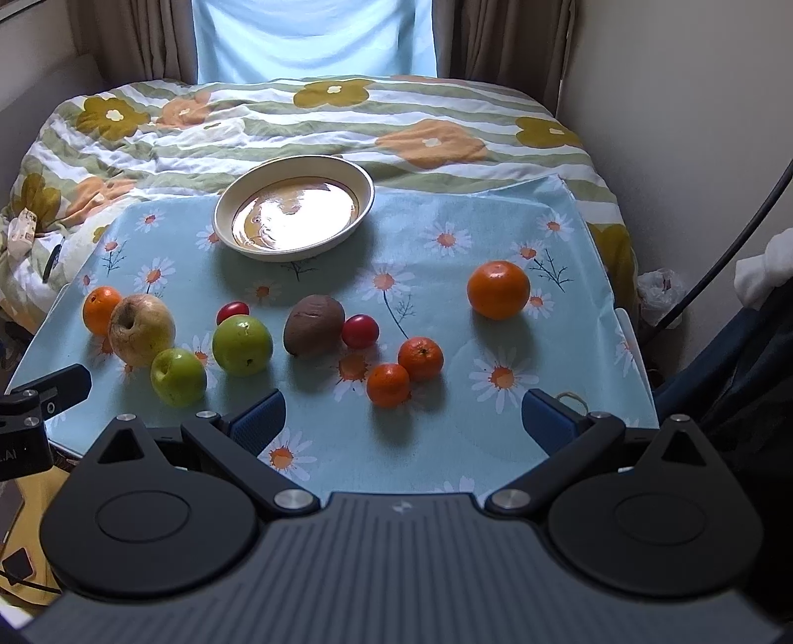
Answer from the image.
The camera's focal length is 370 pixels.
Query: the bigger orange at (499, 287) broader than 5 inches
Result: No
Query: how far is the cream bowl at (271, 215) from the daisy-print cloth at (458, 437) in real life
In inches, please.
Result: Approx. 13.4 inches
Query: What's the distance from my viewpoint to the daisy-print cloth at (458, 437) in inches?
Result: Approx. 11.3 inches
